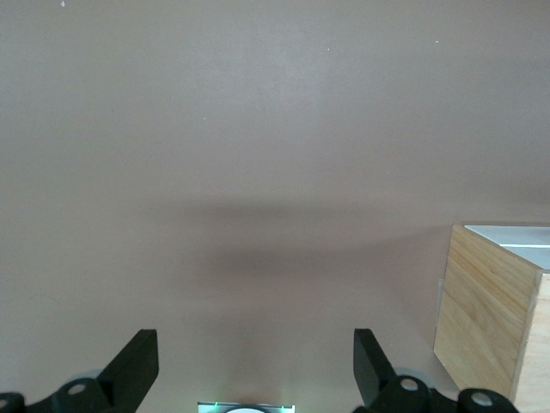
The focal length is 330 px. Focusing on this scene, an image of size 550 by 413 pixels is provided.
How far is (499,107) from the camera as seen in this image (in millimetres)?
525

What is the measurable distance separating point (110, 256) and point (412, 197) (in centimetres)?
53.1

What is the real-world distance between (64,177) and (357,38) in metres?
0.518

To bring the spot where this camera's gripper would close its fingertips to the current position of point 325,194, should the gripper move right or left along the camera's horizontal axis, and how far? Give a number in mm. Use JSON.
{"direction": "right", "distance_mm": 90}

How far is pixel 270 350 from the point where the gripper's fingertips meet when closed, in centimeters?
50.8

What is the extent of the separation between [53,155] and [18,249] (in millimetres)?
185

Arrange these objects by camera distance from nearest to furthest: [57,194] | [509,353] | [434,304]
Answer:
[509,353] < [57,194] < [434,304]

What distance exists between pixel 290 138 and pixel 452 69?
269 millimetres

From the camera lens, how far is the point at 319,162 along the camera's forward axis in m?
0.545

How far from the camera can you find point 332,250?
0.583 m

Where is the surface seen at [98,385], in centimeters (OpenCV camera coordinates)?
(-5.9, 5.8, 10.9)

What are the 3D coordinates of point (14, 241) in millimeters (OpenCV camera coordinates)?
(-458, 54, 574)

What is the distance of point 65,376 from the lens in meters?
0.640

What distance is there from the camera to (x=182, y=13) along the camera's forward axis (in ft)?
1.600

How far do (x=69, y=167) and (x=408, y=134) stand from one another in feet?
1.824

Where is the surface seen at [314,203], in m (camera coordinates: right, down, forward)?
(0.063, -0.011, 0.562)

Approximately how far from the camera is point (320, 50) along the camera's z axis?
50.1cm

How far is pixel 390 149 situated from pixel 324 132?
11.2cm

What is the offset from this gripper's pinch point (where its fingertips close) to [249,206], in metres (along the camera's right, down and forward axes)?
(-0.037, -0.069, 0.398)

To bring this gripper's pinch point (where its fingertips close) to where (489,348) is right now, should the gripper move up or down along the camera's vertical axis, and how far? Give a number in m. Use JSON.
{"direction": "down", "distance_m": 0.138}

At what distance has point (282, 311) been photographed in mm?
610

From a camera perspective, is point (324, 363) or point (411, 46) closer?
point (411, 46)

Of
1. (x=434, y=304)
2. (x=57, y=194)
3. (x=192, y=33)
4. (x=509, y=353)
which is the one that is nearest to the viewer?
(x=509, y=353)

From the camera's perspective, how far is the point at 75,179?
0.549 m

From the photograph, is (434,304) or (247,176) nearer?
(247,176)

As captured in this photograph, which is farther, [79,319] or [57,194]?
[79,319]

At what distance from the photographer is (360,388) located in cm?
13.8
